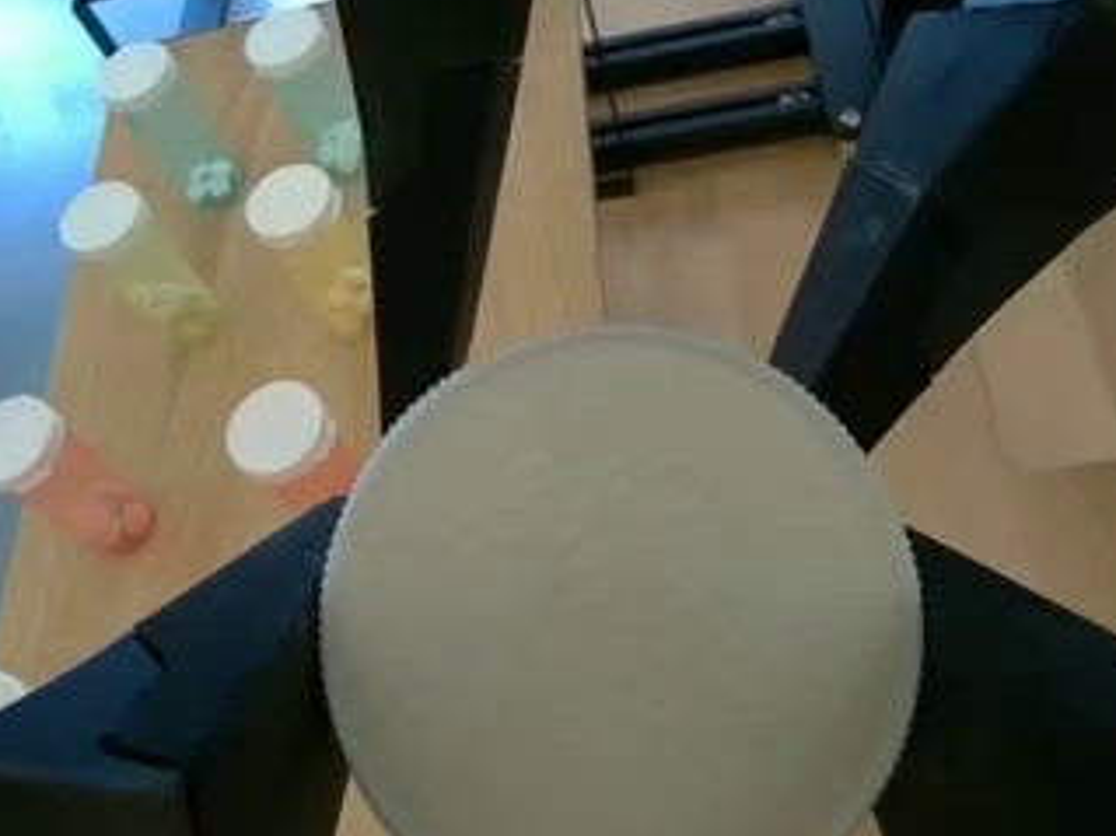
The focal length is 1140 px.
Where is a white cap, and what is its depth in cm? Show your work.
Location: (281, 431)
Edge pixels: (242, 469), (316, 395)
Apparent span = sqrt((316 - 242)^2 + (469 - 395)^2) = 105 px
True span ≈ 2.7 cm
Distance = focal length * true span / apparent span = 1140 * 2.7 / 105 = 29.3 cm
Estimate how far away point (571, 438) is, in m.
0.097
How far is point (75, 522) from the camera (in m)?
0.340
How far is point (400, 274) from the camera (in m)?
0.134
